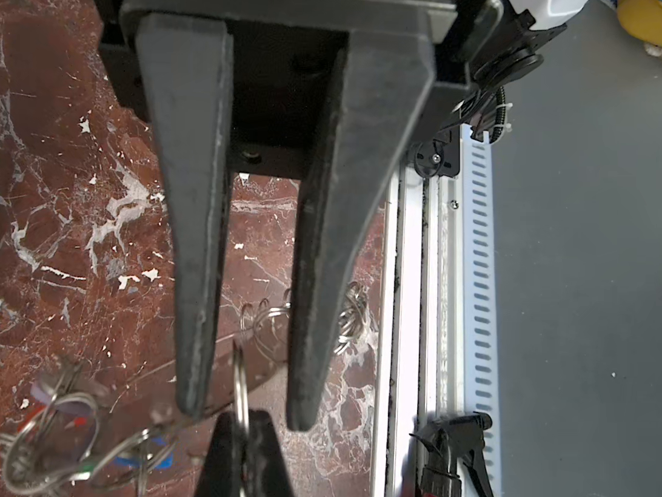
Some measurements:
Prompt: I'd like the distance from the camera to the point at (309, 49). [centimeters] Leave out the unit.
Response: 9

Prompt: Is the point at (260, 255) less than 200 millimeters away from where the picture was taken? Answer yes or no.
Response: no

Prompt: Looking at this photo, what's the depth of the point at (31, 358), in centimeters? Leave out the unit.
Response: 28

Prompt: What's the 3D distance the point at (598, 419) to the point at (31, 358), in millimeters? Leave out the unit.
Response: 544

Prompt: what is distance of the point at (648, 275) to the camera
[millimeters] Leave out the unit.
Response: 587

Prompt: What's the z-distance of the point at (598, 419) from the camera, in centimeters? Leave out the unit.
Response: 50

